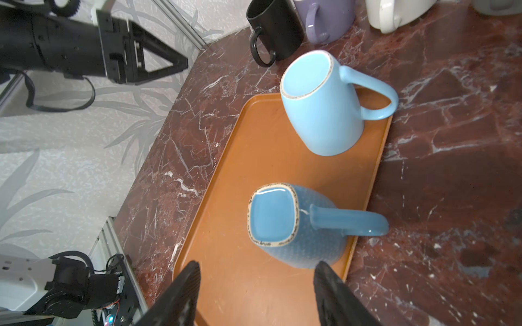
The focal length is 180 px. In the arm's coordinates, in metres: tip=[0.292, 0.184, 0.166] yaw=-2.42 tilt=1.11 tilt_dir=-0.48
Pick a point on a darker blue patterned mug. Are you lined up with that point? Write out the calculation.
Darker blue patterned mug: pixel (294, 225)
Going straight down, the gripper lands at: (335, 272)
Error right in the image ~ 0.004 m
Error up in the image ~ 0.029 m
Image right, in the arm's axes = (cos(yaw), sin(yaw)) = (cos(-2.42), sin(-2.42)) = (-0.751, -0.661)
Image up, in the arm's axes = (-sin(yaw), cos(yaw)) = (0.661, -0.751)
Move = error right * image right + error up * image up = 0.004 * (-0.751, -0.661) + 0.029 * (0.661, -0.751) = (0.016, -0.024) m
Target = tip + move = (0.292, 0.184) + (0.016, -0.024) = (0.308, 0.160) m
Distance to move = sqrt(0.016**2 + (-0.024)**2) = 0.029 m
Lined up (within 0.02 m)? 0.029 >= 0.02, so no
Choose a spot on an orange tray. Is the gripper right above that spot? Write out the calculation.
Orange tray: pixel (240, 169)
Going straight down, the gripper lands at: (335, 272)
Error right in the image ~ -0.137 m
Error up in the image ~ 0.163 m
Image right, in the arm's axes = (cos(yaw), sin(yaw)) = (cos(-2.42), sin(-2.42)) = (-0.751, -0.661)
Image up, in the arm's axes = (-sin(yaw), cos(yaw)) = (0.661, -0.751)
Move = error right * image right + error up * image up = -0.137 * (-0.751, -0.661) + 0.163 * (0.661, -0.751) = (0.211, -0.032) m
Target = tip + move = (0.292, 0.184) + (0.211, -0.032) = (0.503, 0.152) m
Distance to move = sqrt(0.211**2 + (-0.032)**2) = 0.213 m
Lined up (within 0.02 m)? 0.213 >= 0.02, so no
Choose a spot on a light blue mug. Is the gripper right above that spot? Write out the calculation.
Light blue mug: pixel (321, 113)
Going straight down, the gripper lands at: (335, 272)
Error right in the image ~ 0.039 m (as if seen from straight overhead; perspective puts the point's pixel left of the landing spot)
Error up in the image ~ 0.134 m
Image right, in the arm's axes = (cos(yaw), sin(yaw)) = (cos(-2.42), sin(-2.42)) = (-0.751, -0.661)
Image up, in the arm's axes = (-sin(yaw), cos(yaw)) = (0.661, -0.751)
Move = error right * image right + error up * image up = 0.039 * (-0.751, -0.661) + 0.134 * (0.661, -0.751) = (0.059, -0.126) m
Target = tip + move = (0.292, 0.184) + (0.059, -0.126) = (0.351, 0.058) m
Distance to move = sqrt(0.059**2 + (-0.126)**2) = 0.139 m
Lined up (within 0.02 m)? 0.139 >= 0.02, so no
